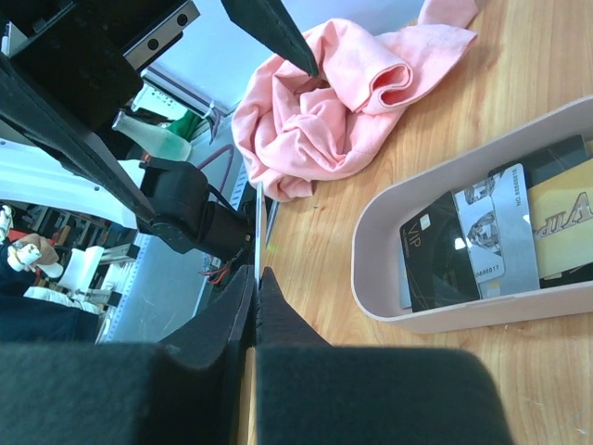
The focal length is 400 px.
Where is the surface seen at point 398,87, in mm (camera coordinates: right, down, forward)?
(88, -117, 348)

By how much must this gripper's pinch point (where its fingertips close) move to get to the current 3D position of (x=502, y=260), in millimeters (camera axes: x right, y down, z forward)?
(132, 3, 85)

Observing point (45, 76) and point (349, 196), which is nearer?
point (45, 76)

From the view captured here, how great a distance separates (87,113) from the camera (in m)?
0.192

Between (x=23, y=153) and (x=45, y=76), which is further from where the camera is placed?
(x=23, y=153)

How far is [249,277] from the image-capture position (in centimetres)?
12.5

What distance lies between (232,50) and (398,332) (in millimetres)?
540

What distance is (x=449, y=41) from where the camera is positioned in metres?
0.334

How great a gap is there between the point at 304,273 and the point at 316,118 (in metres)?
0.156

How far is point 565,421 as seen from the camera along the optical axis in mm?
202

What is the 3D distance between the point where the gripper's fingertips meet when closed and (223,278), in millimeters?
373

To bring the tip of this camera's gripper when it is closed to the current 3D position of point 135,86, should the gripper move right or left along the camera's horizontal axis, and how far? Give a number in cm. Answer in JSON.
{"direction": "left", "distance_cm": 6.9}

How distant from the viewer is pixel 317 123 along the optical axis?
40.0cm

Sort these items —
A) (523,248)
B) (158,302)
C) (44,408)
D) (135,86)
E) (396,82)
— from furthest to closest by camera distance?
(158,302) > (396,82) > (523,248) > (135,86) > (44,408)

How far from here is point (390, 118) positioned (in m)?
0.371

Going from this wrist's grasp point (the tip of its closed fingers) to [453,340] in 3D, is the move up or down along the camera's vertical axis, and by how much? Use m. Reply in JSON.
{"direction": "down", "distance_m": 0.057}

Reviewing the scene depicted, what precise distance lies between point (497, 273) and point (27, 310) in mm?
1103

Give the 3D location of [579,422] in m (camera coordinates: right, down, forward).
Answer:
(0.135, 0.096, 0.198)

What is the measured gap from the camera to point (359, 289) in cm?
28.5

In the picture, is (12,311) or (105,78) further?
(12,311)

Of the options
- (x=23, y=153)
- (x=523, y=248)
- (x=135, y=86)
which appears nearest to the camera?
(x=135, y=86)

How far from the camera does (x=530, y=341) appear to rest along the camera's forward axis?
22.8 centimetres

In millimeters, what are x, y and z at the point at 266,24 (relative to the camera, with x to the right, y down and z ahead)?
(-13, -84, 167)

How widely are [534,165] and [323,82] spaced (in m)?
0.336

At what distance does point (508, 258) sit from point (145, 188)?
13.68 inches

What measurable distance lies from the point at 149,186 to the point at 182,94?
1.325ft

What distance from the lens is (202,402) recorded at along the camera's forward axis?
0.160 ft
